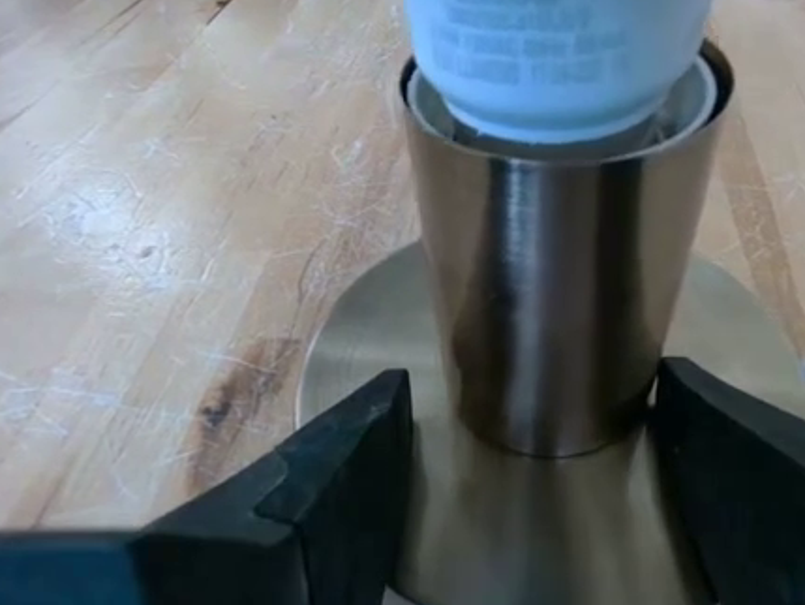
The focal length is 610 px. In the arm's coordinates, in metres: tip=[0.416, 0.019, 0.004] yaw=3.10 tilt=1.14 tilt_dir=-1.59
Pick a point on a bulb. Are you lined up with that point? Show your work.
Bulb: at (556, 42)
Spot straight below the gripper: (533, 402)
Offset right in the picture ≈ 0.000 m
Offset up in the picture ≈ -0.007 m (as if seen from straight overhead; perspective puts the point's pixel above the landing spot)
Picture right, in the arm's axes = (cos(yaw), sin(yaw)) = (cos(3.10), sin(3.10)) = (-0.999, 0.042)
Picture up, in the arm's axes = (-sin(yaw), cos(yaw)) = (-0.042, -0.999)
Move = offset right × picture right + offset up × picture up = 0.000 × (-0.999, 0.042) + (-0.007) × (-0.042, -0.999) = (0.000, 0.007) m
New position = tip + move = (0.416, 0.019) + (0.000, 0.007) = (0.416, 0.026) m
Distance to move = √(0.000² + 0.007²) = 0.007 m
Lined up (within 0.02 m)? 0.007 < 0.02, so yes
